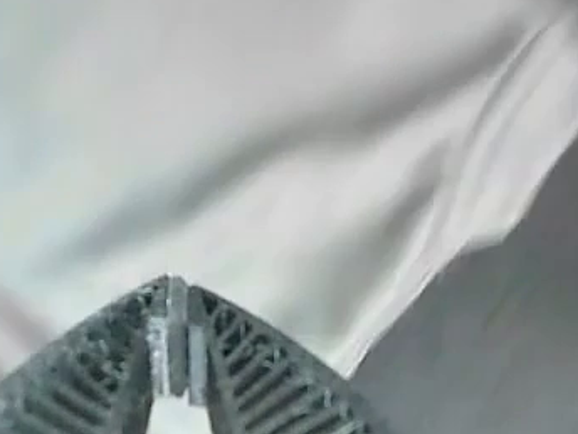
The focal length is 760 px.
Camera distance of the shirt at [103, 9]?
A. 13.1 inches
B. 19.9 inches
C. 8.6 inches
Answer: C.
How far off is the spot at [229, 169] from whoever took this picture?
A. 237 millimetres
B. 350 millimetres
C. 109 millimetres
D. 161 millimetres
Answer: A.
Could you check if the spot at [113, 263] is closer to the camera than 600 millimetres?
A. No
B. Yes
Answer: B.
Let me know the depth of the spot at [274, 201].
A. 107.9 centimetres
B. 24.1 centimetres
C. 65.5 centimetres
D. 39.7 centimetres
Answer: B.
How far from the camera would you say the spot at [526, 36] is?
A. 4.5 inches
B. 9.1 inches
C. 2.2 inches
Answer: B.
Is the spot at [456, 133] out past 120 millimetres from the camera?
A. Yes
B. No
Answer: A.
